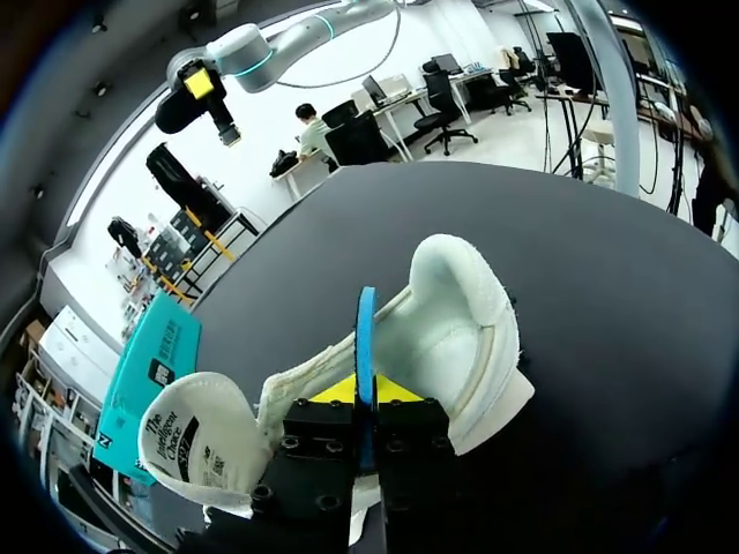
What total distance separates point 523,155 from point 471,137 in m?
0.991

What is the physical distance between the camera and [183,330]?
1.524 ft

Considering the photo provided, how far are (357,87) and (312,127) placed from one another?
4.602 feet

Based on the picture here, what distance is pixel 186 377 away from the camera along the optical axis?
7.8cm

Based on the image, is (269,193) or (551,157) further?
(269,193)

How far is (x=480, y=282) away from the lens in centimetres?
9.3

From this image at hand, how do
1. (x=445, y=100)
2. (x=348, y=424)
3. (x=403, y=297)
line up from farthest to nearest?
(x=445, y=100)
(x=403, y=297)
(x=348, y=424)

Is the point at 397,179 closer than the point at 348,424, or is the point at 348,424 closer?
the point at 348,424

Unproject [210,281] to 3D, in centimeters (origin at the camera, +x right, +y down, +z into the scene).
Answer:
(-207.8, -2.7, 276.5)

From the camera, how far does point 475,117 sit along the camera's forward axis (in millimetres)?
3056

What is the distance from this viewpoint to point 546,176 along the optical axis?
261 millimetres

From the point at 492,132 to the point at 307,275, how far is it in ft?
10.376

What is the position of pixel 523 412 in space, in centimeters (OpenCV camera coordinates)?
(10.8, 8.9, 12.5)

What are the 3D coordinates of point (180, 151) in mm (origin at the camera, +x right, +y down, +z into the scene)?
(-2196, -1547, 1922)

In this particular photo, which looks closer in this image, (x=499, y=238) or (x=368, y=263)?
(x=499, y=238)

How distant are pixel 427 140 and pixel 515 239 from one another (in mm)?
3486

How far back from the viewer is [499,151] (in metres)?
1.919

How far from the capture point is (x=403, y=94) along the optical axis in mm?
2748

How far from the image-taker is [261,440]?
0.109m

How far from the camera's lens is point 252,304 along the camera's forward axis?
0.450 m

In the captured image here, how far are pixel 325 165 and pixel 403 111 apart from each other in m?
1.543

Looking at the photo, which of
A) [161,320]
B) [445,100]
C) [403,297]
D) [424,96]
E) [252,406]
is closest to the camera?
[403,297]

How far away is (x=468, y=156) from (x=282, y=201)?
2199 mm
